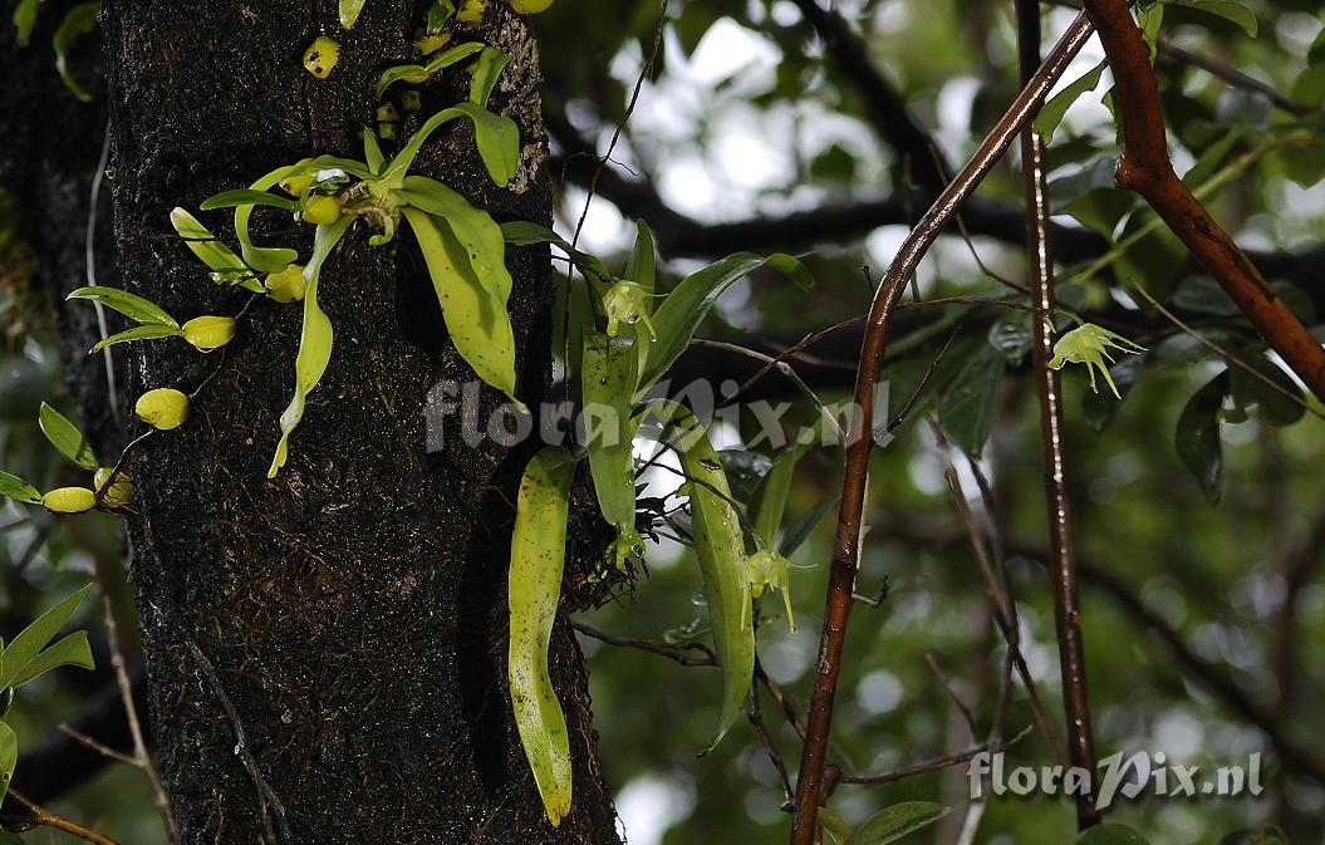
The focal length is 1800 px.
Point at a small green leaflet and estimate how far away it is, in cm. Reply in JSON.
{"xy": [539, 620], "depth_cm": 66.1}
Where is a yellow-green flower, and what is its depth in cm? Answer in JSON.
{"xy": [1092, 352], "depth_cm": 68.7}
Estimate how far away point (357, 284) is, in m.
0.68
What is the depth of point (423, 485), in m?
0.69
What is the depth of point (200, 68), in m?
0.70
